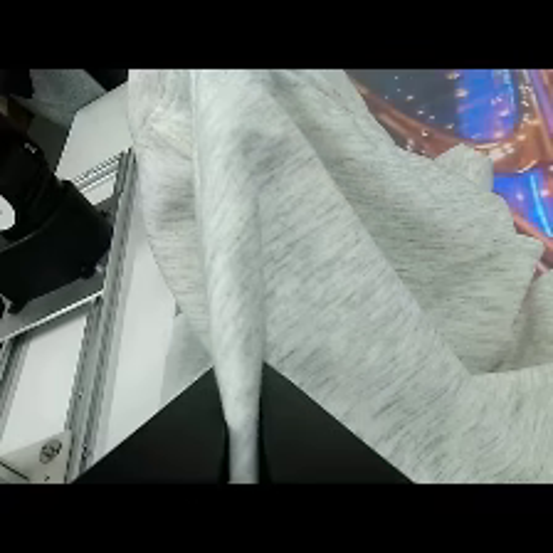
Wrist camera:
### Which object, the spot at <16, 361> or the spot at <174, 334>, has more distance to the camera?
The spot at <16, 361>.

### farther from camera: the spot at <92, 391> than the spot at <109, 304>? Reply YES or NO.
NO.

### Is the spot at <53, 336> further away from the camera than the spot at <408, 137>? Reply YES or NO.
YES.

### How far into the scene is the spot at <18, 445>, counting from the camera, in cm?
54.2 cm.

### I'm wondering how far the spot at <174, 334> is from the spot at <16, 361>. [cm]
23.6 cm.

### Find the real distance, not the image one, between the spot at <109, 304> and the spot at <408, 137>. [cm]
34.3 cm.

